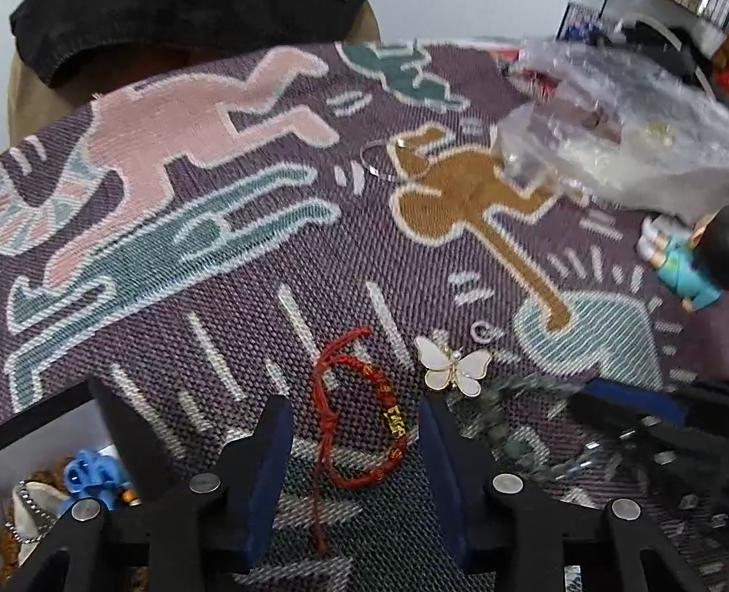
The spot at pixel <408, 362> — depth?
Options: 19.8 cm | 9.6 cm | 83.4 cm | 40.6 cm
19.8 cm

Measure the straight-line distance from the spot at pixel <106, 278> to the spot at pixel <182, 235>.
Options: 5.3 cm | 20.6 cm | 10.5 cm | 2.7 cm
5.3 cm

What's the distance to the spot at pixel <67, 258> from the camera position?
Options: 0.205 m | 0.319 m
0.205 m

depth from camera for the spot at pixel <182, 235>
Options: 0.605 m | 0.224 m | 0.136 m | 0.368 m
0.224 m

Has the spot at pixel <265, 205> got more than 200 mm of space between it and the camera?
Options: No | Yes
Yes

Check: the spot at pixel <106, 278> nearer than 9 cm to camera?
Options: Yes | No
No

